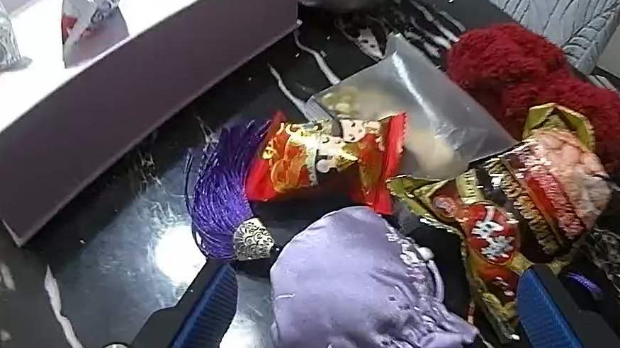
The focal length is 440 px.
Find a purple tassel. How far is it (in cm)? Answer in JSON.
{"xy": [227, 230], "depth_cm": 17.0}
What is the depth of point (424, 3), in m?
0.332
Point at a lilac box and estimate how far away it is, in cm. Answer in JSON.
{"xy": [195, 22], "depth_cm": 20.1}
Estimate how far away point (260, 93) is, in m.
0.239
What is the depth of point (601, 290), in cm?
18.7
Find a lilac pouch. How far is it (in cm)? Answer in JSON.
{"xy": [357, 294], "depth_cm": 13.7}
